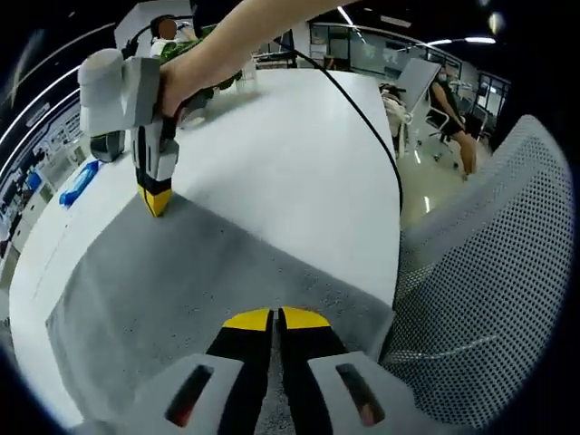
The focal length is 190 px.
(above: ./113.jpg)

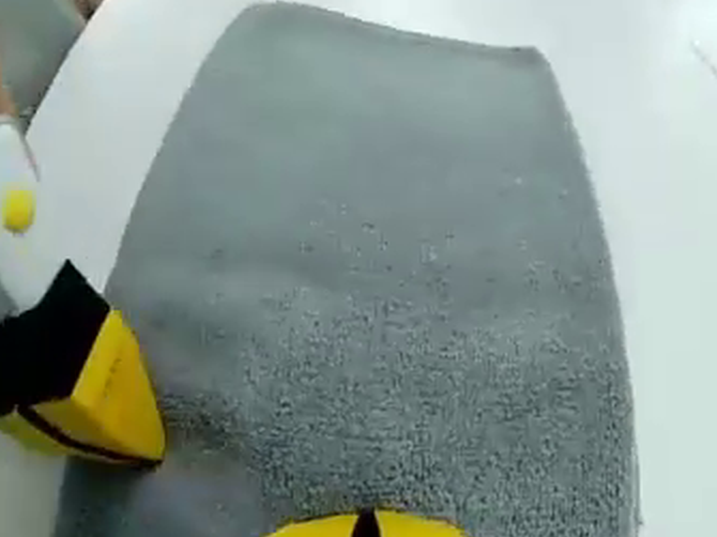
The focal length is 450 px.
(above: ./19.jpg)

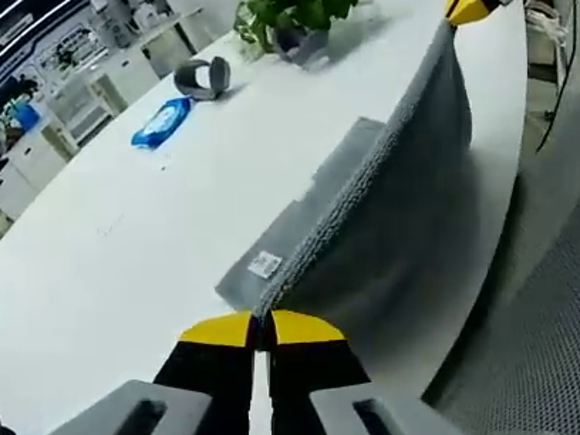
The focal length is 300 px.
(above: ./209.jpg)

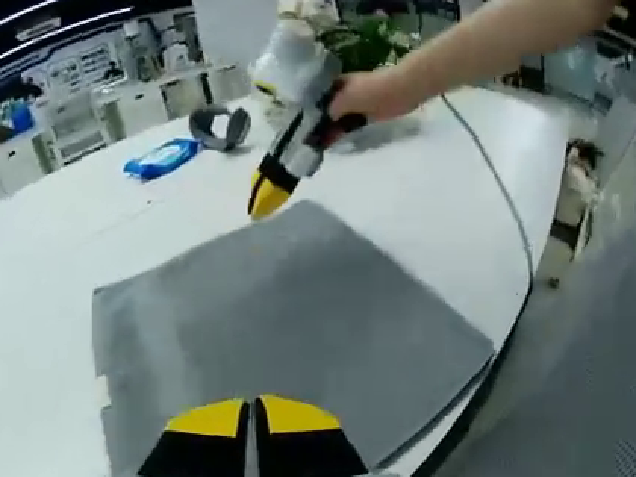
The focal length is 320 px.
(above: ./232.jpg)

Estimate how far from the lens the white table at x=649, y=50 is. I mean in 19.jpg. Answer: Approximately 308 mm.
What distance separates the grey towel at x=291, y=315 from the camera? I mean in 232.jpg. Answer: Approximately 335 mm.
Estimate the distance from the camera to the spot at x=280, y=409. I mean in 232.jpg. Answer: Approximately 93 mm.
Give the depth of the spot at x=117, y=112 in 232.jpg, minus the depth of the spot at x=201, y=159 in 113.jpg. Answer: 1889 mm.
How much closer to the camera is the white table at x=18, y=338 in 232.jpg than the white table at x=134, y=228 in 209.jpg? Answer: 228 mm.
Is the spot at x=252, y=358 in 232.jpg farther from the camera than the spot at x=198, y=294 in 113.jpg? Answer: Yes.
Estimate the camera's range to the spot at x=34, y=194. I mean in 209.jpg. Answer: Approximately 1950 mm.
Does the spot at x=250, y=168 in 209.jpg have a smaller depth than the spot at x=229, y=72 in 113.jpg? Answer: No.
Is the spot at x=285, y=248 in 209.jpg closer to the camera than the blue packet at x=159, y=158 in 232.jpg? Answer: Yes.
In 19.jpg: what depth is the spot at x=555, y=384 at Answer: Approximately 132 mm.
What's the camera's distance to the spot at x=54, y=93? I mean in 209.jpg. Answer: Approximately 1952 mm.
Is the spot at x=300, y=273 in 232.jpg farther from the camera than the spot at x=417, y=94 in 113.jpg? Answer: No.
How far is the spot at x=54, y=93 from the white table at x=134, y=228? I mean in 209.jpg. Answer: Approximately 2607 mm.
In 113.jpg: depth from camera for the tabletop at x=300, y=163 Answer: Approximately 258 mm.
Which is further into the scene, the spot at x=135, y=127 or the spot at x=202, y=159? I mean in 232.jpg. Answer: The spot at x=135, y=127.
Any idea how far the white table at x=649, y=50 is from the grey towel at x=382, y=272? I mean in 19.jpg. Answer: Approximately 356 mm.
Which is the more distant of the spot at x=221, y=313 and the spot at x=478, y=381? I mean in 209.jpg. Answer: The spot at x=221, y=313.
